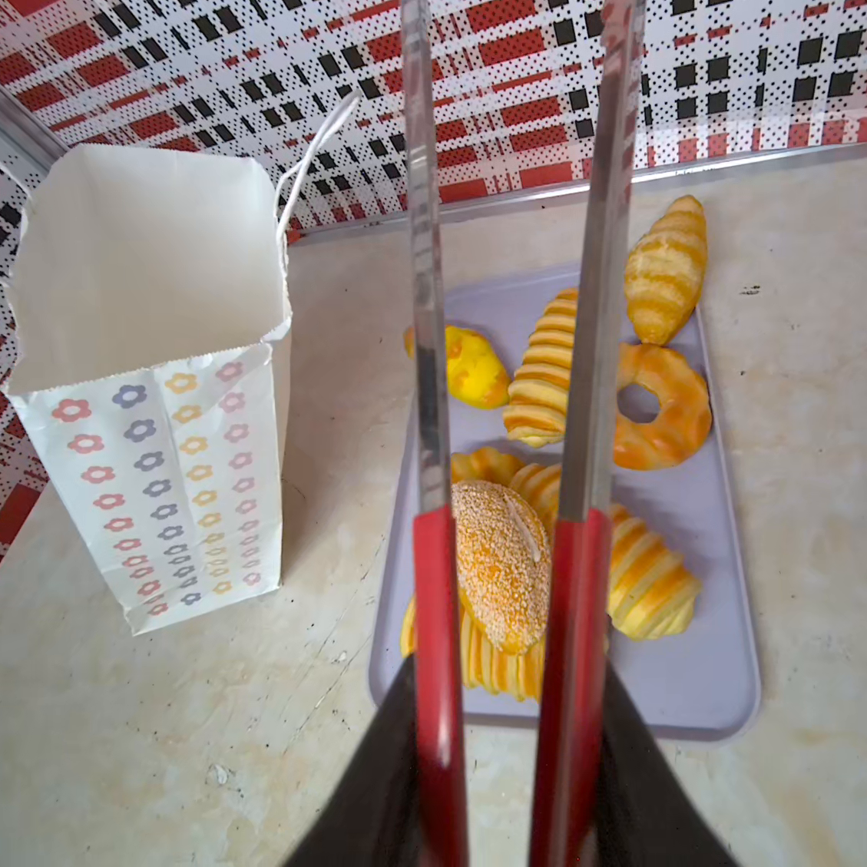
Q1. If a tool must reach the sesame bun at x=501, y=532 from the side not facing the croissant at x=665, y=263, is that right or left, from the camera's view?
A1. left

Q2. Is the sesame bun at x=501, y=532 the wrong answer to 'which is more to the right in this image, the sesame bun at x=501, y=532 or the croissant at x=665, y=263?'
A2. yes

Q3. Tapping the lilac tray at x=690, y=676 on its right edge sends it which way, toward the centre or away from the centre of the image?
A3. toward the centre

